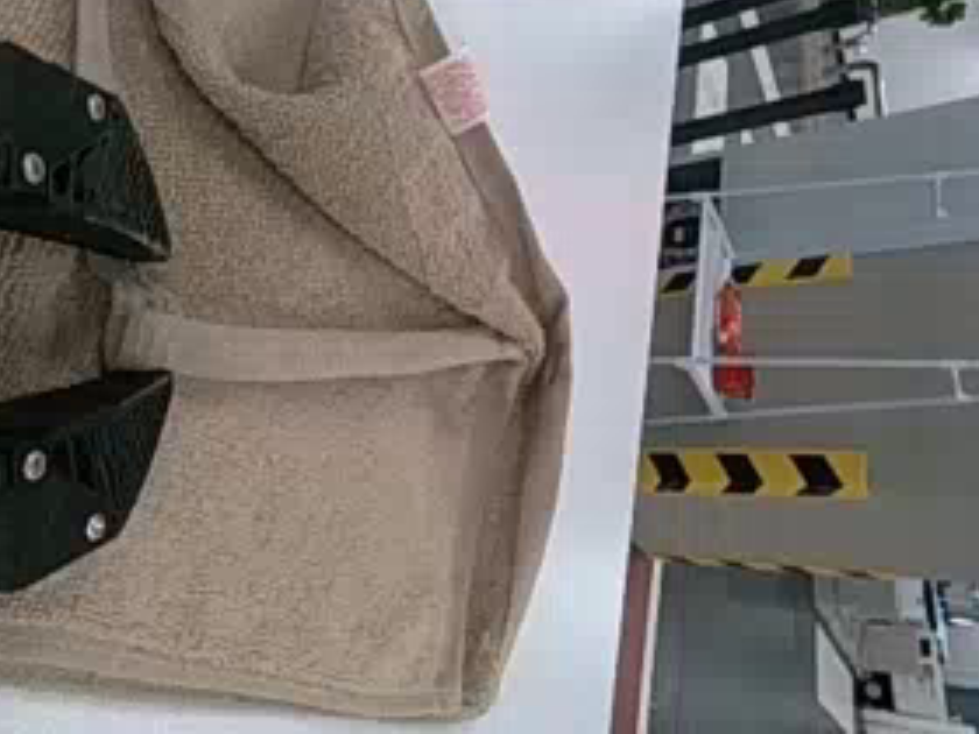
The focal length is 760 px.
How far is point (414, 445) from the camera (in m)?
0.286
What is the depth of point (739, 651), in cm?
386.0
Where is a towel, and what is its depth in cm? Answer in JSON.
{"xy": [312, 574], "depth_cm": 24.2}
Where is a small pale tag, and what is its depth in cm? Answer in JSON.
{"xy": [452, 78], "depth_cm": 27.2}
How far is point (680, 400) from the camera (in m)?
2.160
